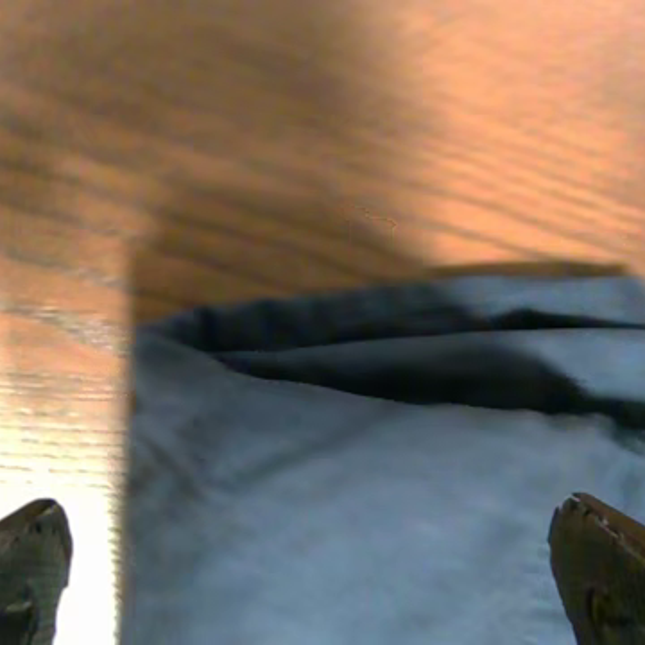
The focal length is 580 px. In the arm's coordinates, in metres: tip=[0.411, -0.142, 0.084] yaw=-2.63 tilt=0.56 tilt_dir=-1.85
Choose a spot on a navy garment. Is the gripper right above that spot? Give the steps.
Navy garment: at (377, 423)
Going straight down, the gripper lands at: (188, 413)
Error right in the image ~ 0.064 m
Error up in the image ~ -0.008 m
Image right, in the arm's axes = (cos(yaw), sin(yaw)) = (cos(-2.63), sin(-2.63)) = (-0.872, -0.490)
Image up, in the arm's axes = (-sin(yaw), cos(yaw)) = (0.490, -0.872)
Move = error right * image right + error up * image up = 0.064 * (-0.872, -0.490) + (-0.008) * (0.490, -0.872) = (-0.060, -0.024) m
New position = tip + move = (0.411, -0.142) + (-0.060, -0.024) = (0.351, -0.166) m
Length of the move = sqrt((-0.060)**2 + (-0.024)**2) = 0.065 m
Lined up (within 0.02 m)? 0.065 >= 0.02, so no
